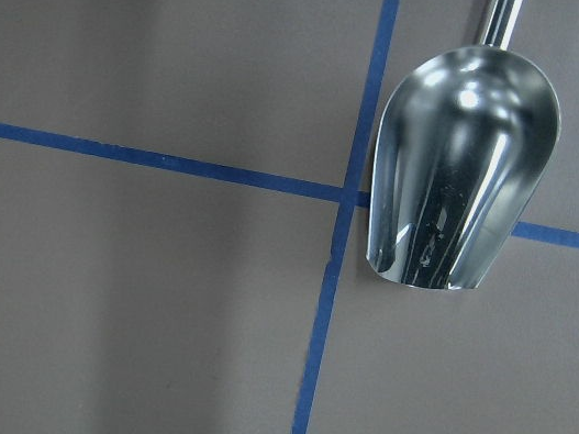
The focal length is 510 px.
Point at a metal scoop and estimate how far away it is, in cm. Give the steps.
Pixel: (470, 124)
Edges: (398, 88), (546, 162)
Apparent size = sqrt((546 - 398)^2 + (162 - 88)^2) = 165 px
True size ≈ 9.5 cm
Distance = focal length * true size / apparent size = 510 * 9.5 / 165 = 29.4 cm
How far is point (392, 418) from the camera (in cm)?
34.0
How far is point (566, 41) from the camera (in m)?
0.317
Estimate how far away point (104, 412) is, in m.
0.358
